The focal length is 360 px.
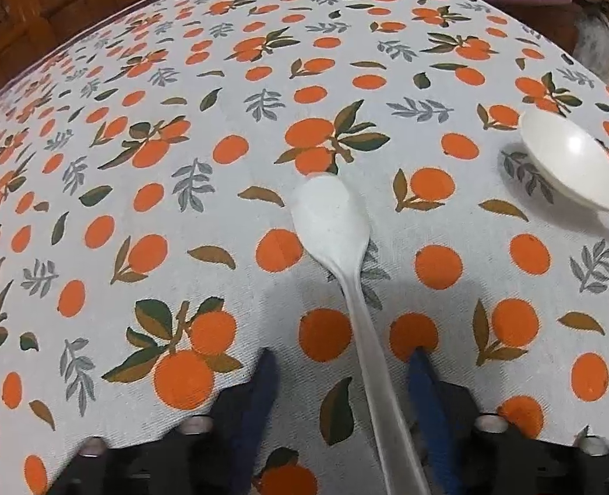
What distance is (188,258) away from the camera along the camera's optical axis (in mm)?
160

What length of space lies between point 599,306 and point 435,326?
0.082 metres

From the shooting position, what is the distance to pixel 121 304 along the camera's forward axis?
0.502ft

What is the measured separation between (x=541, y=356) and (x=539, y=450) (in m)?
0.067

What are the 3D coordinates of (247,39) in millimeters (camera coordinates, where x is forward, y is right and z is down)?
(270, -53, -179)

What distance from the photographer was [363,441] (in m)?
0.111

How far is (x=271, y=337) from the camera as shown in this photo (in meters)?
0.136

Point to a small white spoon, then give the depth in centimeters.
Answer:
[356,313], 13.2 centimeters

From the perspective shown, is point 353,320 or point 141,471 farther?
point 353,320

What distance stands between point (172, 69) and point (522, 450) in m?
0.325

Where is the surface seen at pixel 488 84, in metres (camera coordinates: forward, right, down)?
(0.203, 0.121, -0.114)

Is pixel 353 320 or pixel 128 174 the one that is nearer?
pixel 353 320

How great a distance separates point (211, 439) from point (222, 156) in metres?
0.152

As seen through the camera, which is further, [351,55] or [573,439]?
[351,55]

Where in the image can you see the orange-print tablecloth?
(228, 115)

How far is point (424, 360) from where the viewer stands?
0.106 m

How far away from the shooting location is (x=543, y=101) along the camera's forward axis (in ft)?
0.628

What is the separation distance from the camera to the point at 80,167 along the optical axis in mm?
214

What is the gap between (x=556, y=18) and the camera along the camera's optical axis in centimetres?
65.0
